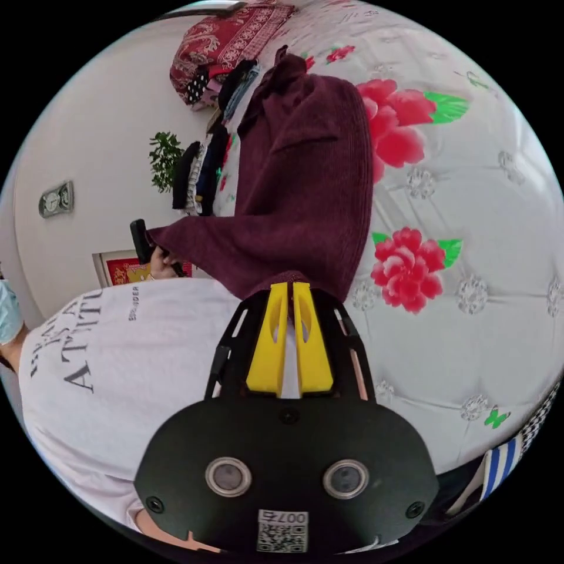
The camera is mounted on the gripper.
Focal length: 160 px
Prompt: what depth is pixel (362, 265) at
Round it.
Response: 18 centimetres

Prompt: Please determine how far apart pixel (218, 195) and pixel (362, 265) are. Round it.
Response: 75 centimetres

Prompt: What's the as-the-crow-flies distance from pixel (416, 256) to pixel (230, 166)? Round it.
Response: 71 centimetres

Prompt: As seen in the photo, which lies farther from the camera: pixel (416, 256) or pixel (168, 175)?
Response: Pixel (168, 175)

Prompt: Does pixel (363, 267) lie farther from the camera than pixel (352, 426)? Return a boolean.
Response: True

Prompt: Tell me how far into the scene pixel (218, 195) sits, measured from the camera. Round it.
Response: 67 centimetres

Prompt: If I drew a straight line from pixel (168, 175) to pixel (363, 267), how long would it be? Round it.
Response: 123 centimetres

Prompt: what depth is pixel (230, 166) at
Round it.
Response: 55 centimetres

